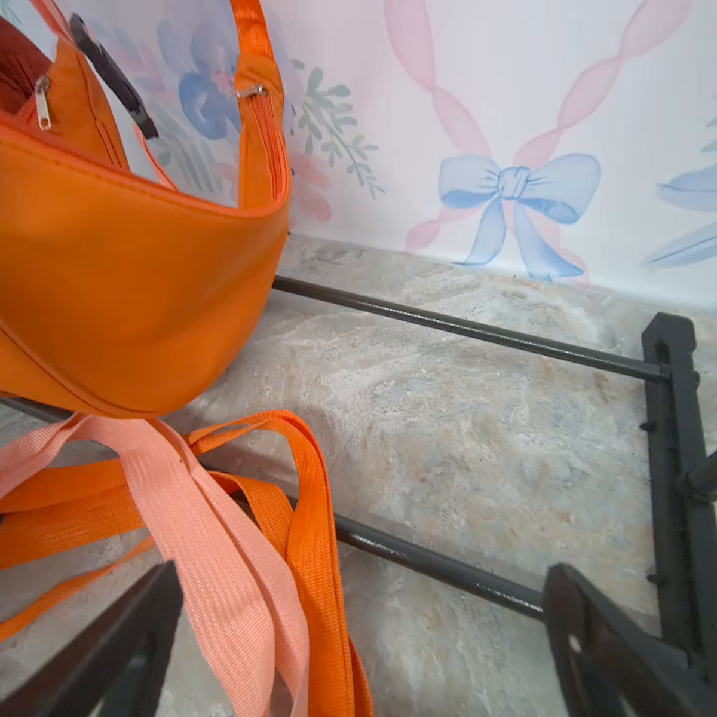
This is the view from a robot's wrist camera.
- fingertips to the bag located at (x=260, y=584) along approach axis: 8 centimeters
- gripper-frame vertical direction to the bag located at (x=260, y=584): Down
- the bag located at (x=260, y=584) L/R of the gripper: Left
